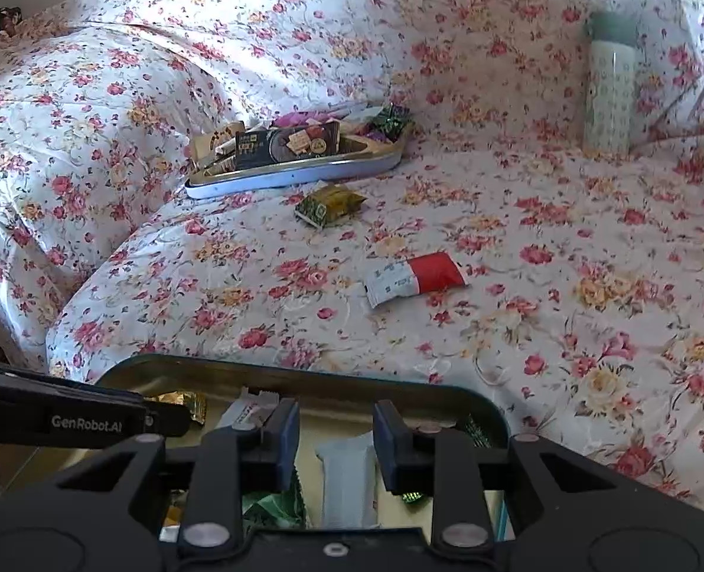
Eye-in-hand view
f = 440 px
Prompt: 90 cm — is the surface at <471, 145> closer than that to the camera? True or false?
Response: True

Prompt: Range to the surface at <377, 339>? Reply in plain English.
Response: Seen from the camera, the surface at <377, 339> lies at a depth of 30.1 cm.

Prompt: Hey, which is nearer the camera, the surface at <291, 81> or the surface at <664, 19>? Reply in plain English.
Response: Checking the surface at <291, 81> against the surface at <664, 19>, the one with less depth is the surface at <664, 19>.

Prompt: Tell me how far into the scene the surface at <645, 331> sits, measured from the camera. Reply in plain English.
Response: The camera's distance to the surface at <645, 331> comes out to 24.9 cm.

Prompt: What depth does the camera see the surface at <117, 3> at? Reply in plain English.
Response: The photo places the surface at <117, 3> at a depth of 57.0 cm.

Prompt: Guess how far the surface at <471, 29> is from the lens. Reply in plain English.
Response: Along the camera's viewing axis, the surface at <471, 29> is 50.3 cm out.

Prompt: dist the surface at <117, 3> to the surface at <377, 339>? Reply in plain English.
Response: The distance from the surface at <117, 3> to the surface at <377, 339> is 73.0 cm.

